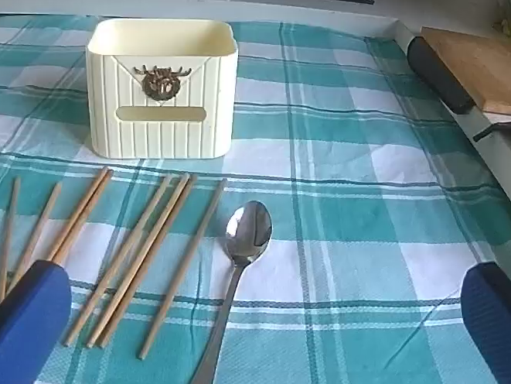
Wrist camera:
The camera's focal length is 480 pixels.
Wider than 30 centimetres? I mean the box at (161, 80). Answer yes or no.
no
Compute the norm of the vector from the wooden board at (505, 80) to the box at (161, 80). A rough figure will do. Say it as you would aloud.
forty-nine centimetres
